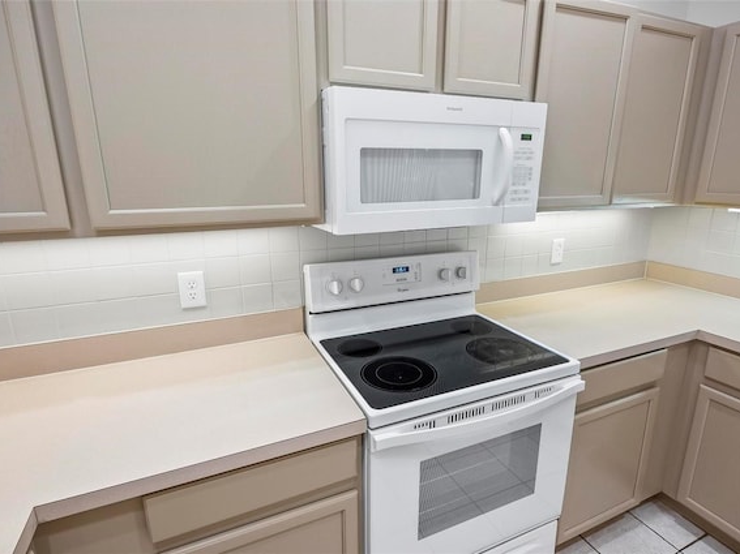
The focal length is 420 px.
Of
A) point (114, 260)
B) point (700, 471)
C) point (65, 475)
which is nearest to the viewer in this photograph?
point (65, 475)

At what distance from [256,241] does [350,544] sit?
0.96m

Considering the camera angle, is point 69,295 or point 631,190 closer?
point 69,295

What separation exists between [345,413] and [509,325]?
2.86 feet

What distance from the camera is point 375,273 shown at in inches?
60.1

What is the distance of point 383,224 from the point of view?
1164 mm

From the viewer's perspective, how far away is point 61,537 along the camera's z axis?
0.84 meters

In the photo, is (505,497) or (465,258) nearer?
(505,497)

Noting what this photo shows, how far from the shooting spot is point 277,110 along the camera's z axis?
1.07 meters

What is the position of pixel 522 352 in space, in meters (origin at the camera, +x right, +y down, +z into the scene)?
(0.50, 0.25, 1.37)

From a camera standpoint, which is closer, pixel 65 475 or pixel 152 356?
pixel 65 475

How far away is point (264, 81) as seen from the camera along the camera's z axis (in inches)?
41.0

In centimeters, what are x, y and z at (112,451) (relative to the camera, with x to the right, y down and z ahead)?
(-57, 39, 92)

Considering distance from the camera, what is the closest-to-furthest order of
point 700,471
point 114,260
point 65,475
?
1. point 65,475
2. point 114,260
3. point 700,471

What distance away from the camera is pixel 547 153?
57.5 inches

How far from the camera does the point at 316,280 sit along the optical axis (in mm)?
1446

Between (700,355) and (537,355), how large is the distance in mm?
767

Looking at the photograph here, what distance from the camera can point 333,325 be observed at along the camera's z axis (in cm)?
150

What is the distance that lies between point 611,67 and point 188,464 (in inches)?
70.3

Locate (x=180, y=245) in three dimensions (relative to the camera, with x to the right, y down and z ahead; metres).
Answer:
(-0.60, -0.10, 1.33)

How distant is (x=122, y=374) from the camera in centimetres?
125

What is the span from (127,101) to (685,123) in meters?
1.99

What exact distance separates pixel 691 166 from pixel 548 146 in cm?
79
